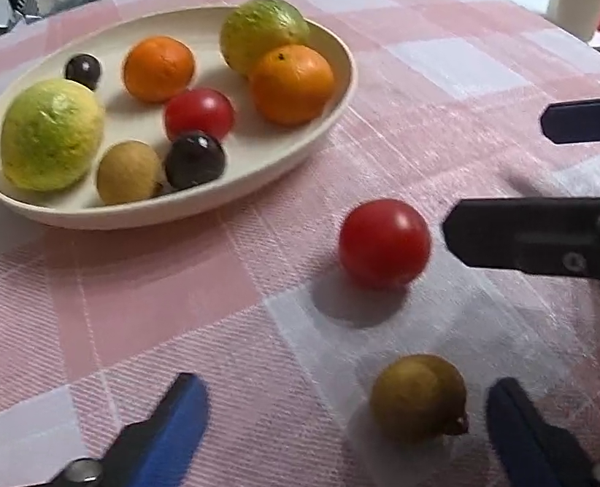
1. Looking at this photo, is the point at (190,45) or the point at (220,469) farther from where the picture was taken?
A) the point at (220,469)
B) the point at (190,45)
B
2. In this picture, how far from the camera is the point at (165,208)?
A) 43.8 cm
B) 14.5 cm
C) 25.2 cm
B
3. How far is the point at (246,265) from where the picture was taken?
A) 4.0 cm
B) 31.8 cm
C) 15.9 cm
D) 8.0 cm
C
4. distance from camera to the point at (588,134)?
A) 16.3 cm
B) 7.7 cm
A
